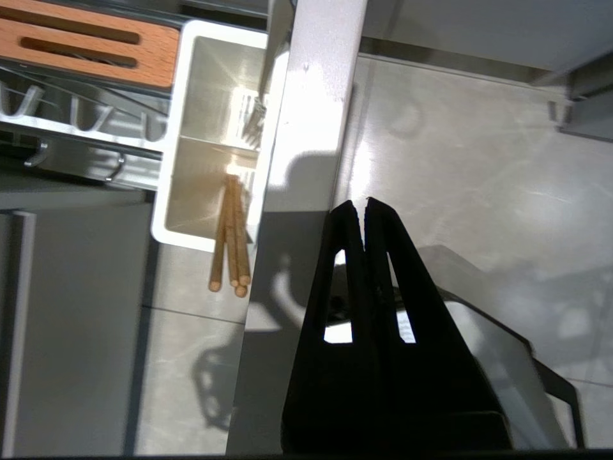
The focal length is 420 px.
Input: The wooden slotted block at (x=66, y=39) is how far from the camera?
Output: 35 cm.
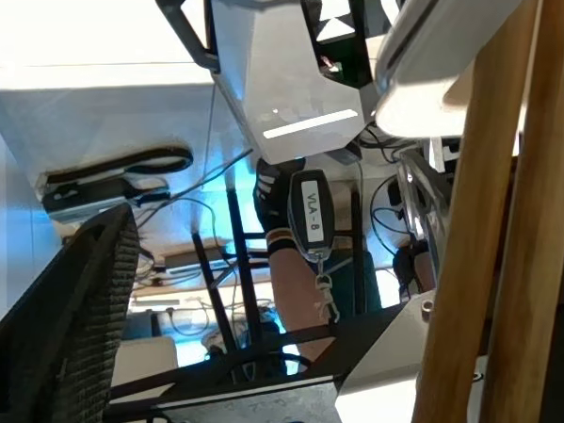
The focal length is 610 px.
Input: The chopsticks at (x=529, y=312) is how far from the camera?
Output: 8 cm.
